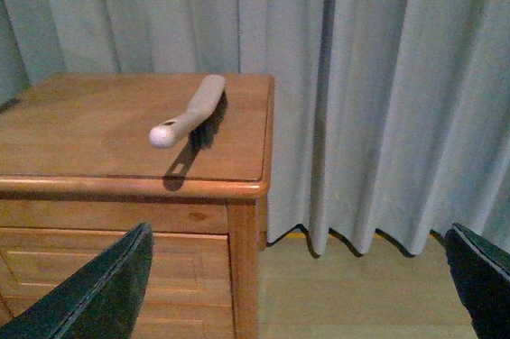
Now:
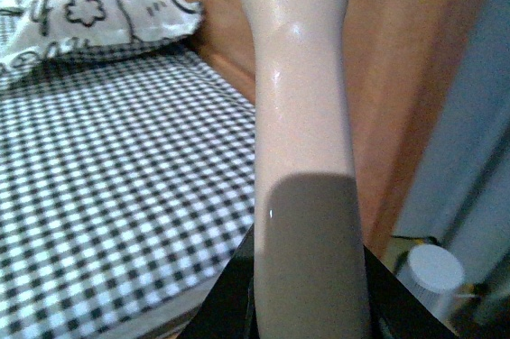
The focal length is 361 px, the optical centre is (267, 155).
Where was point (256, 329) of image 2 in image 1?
on the gripper
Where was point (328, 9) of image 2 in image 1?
moved
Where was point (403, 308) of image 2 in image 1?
on the gripper
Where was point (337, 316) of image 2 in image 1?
moved
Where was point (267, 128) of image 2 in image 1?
moved
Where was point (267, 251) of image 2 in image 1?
moved
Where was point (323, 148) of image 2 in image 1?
moved
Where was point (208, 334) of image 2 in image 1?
on the gripper
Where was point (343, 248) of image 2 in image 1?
on the gripper
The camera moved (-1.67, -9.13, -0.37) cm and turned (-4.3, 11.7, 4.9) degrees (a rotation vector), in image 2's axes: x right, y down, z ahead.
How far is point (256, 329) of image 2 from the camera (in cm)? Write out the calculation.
Match in image 1: it moves with the camera, so can't triangulate
Estimated depth: about 7.1 cm
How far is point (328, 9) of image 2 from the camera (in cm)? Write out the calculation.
Match in image 1: it moved, so can't triangulate
Estimated depth: about 9.5 cm
